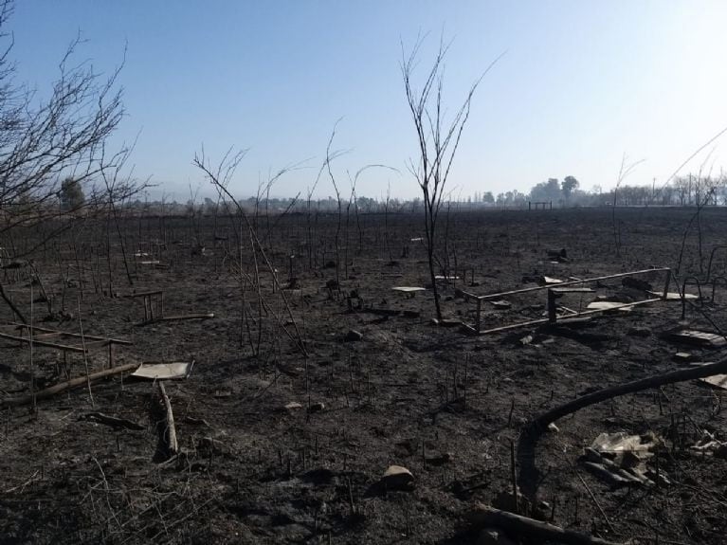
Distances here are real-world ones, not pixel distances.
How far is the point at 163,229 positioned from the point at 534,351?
65.2 ft

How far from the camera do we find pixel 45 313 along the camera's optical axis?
8606mm

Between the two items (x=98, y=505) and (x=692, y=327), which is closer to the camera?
(x=98, y=505)

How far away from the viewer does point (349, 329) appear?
24.5ft

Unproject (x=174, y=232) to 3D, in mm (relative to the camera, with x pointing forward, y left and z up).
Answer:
(28744, 10029, 2115)

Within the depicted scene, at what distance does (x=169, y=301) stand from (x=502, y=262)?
9.17 meters

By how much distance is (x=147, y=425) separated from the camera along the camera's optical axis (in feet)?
13.9

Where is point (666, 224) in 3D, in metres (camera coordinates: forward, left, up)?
(30.78, -17.29, 2.75)

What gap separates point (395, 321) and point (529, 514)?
16.8 ft

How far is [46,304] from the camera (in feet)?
30.5

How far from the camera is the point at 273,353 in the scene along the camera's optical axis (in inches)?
248

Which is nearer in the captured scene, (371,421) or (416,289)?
(371,421)

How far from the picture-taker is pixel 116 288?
11.2m

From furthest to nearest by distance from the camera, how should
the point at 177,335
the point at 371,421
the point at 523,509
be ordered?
the point at 177,335
the point at 371,421
the point at 523,509

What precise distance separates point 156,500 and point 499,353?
4314 millimetres

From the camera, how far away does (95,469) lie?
3453mm

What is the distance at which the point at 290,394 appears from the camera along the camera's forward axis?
16.3 ft

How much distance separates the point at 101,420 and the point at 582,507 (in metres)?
3.53

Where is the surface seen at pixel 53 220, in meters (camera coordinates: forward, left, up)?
(5.99, 3.43, 0.58)

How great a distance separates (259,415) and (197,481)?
1.14 m

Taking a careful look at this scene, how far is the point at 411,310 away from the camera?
863 cm

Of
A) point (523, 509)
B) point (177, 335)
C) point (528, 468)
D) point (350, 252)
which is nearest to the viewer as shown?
point (523, 509)

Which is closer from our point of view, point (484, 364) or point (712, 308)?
point (484, 364)
